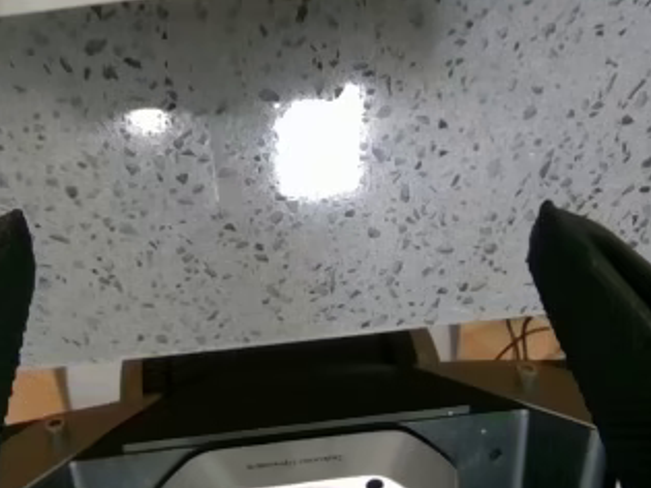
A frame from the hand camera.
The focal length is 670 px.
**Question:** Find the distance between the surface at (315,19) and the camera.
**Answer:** 15.8cm.

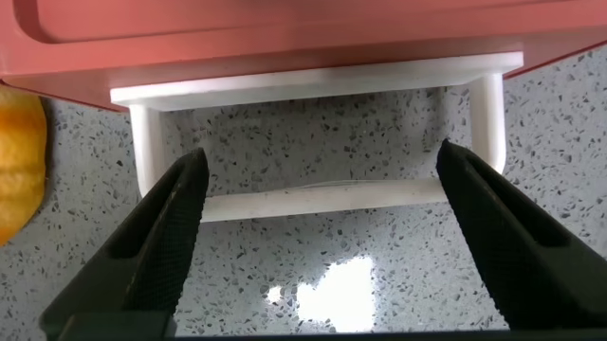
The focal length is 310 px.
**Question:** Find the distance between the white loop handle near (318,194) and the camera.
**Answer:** 12.3cm.

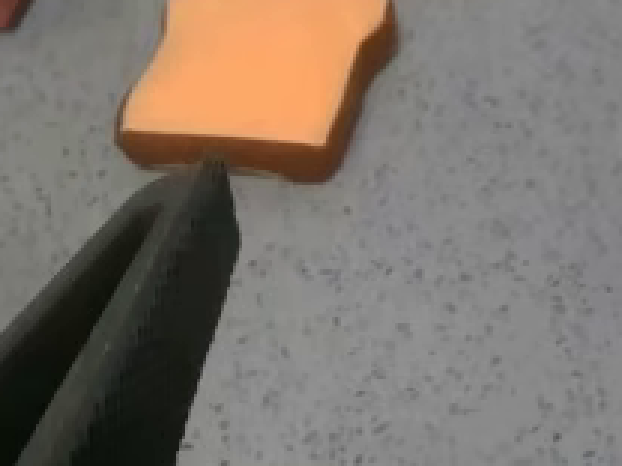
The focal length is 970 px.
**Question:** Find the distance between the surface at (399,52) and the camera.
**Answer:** 42.1cm.

